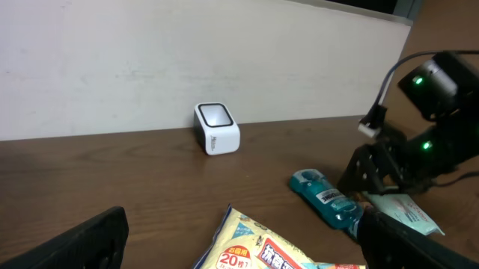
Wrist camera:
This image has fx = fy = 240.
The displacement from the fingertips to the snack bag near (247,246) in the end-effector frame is 0.8 centimeters right, 17.9 centimeters down and 13.3 centimeters forward.
